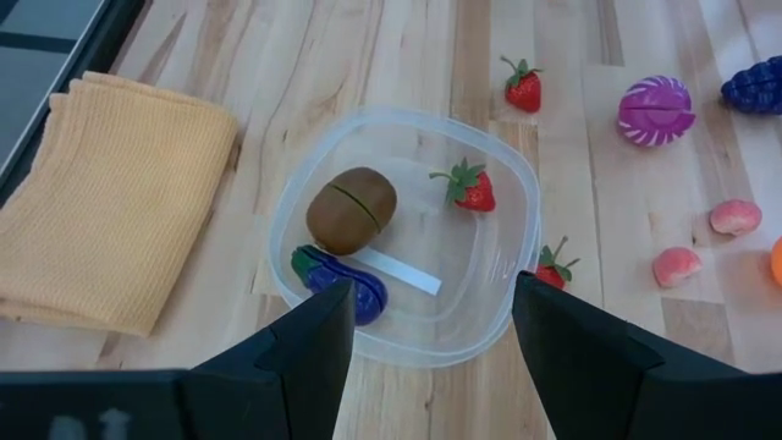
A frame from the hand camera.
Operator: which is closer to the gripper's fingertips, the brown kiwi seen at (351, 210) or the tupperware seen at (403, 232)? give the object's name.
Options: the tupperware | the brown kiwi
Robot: the brown kiwi
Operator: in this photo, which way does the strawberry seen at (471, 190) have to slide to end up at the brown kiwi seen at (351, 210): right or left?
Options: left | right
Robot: left
